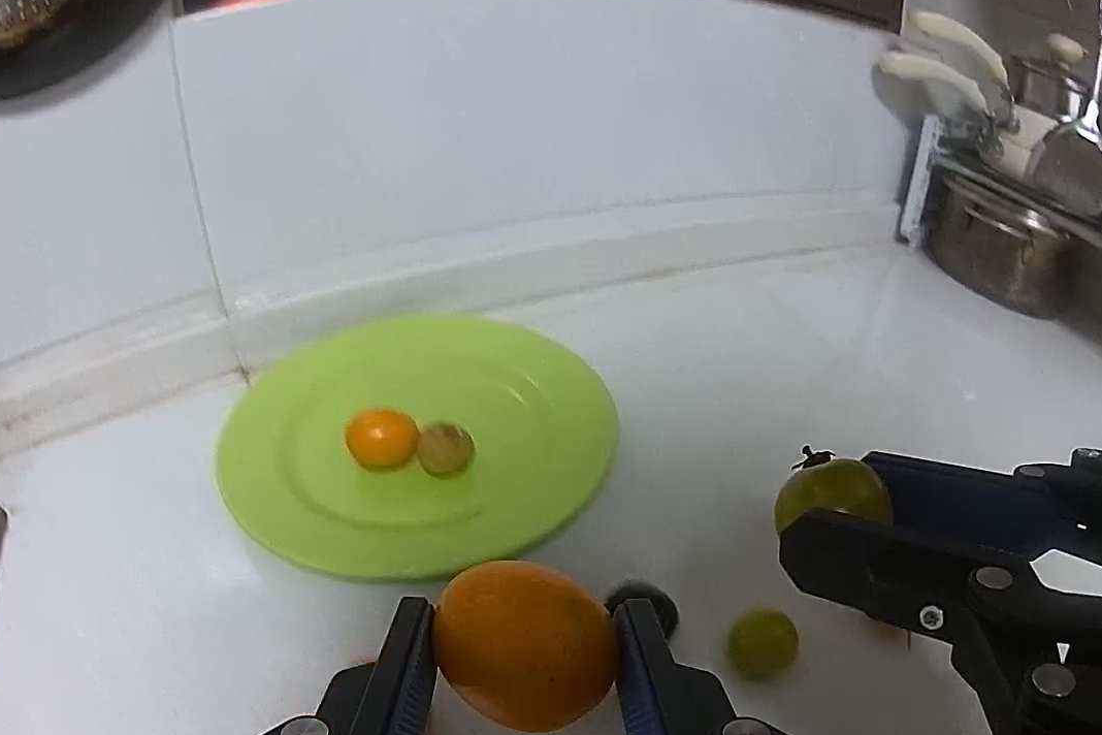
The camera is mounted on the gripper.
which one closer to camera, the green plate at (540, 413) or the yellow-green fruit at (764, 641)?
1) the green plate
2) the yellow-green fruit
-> 2)
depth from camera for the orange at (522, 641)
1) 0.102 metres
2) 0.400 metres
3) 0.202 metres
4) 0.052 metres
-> 1)
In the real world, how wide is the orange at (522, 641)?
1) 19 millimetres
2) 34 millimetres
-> 2)
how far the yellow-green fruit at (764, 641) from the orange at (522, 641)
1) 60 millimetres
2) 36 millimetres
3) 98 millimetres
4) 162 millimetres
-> 4)
